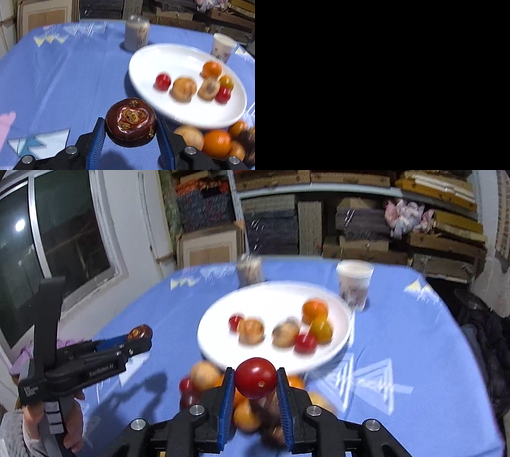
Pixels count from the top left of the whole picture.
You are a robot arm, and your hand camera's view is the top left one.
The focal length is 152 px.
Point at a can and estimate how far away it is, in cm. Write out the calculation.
Pixel: (137, 33)
Edge pixels: (124, 32), (149, 35)
Apparent span = √((149 − 124)² + (35 − 32)²) = 25 px
Actual span ≈ 6.2 cm
Depth = focal length × actual span ÷ apparent span = 152 × 6.2 ÷ 25 = 37.7 cm
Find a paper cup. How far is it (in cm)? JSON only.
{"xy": [223, 47], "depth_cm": 33.4}
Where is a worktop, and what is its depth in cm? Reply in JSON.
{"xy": [46, 80], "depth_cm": 28.6}
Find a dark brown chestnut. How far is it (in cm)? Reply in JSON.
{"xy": [131, 122], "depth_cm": 10.9}
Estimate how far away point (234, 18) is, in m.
1.071
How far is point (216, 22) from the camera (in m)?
1.159
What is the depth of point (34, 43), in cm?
40.5
